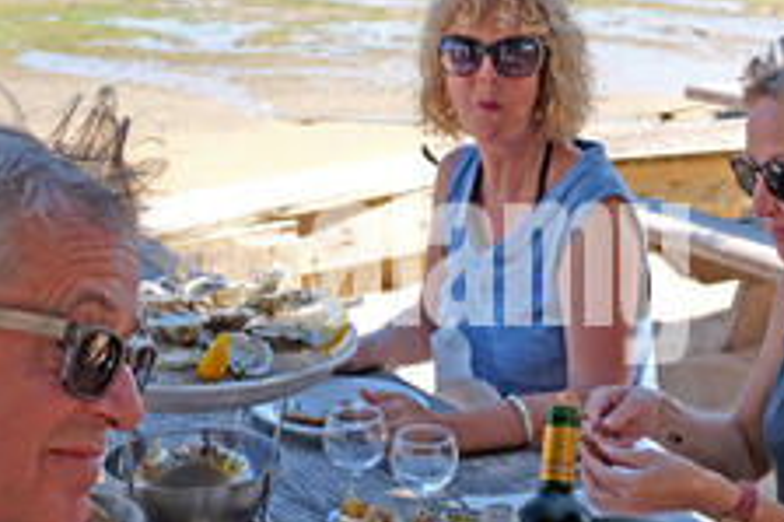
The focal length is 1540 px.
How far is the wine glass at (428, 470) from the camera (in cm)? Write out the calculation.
Edges: (423, 423), (423, 507)
Actual size ≈ 13.9 cm
Apparent size = 507 − 423 = 84 px
Distance = focal length × actual size ÷ apparent size = 1540 × 13.9 ÷ 84 = 254.8 cm
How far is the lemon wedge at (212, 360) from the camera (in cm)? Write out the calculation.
Edges: (220, 332), (218, 381)
Actual size ≈ 9.4 cm
Apparent size = √((220 − 218)² + (381 − 332)²) = 49 px
Distance = focal length × actual size ÷ apparent size = 1540 × 9.4 ÷ 49 = 295.4 cm
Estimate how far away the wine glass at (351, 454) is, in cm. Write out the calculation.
Edges: (355, 403), (355, 495)
Actual size ≈ 15.5 cm
Apparent size = 495 − 403 = 92 px
Distance = focal length × actual size ÷ apparent size = 1540 × 15.5 ÷ 92 = 259.5 cm
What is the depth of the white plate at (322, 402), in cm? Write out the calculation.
Edges: (253, 418), (432, 401)
Actual size ≈ 37.6 cm
Apparent size = √((432 − 253)² + (418 − 401)²) = 180 px
Distance = focal length × actual size ÷ apparent size = 1540 × 37.6 ÷ 180 = 321.7 cm
